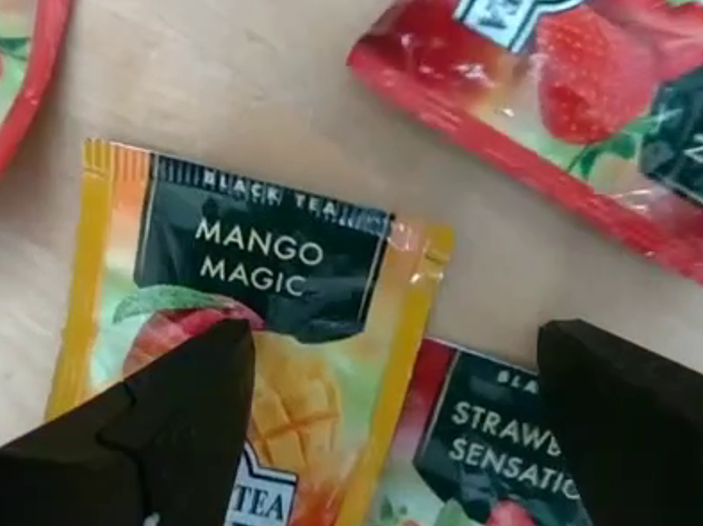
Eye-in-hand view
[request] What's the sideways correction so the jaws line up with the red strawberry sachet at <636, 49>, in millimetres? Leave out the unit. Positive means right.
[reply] 37
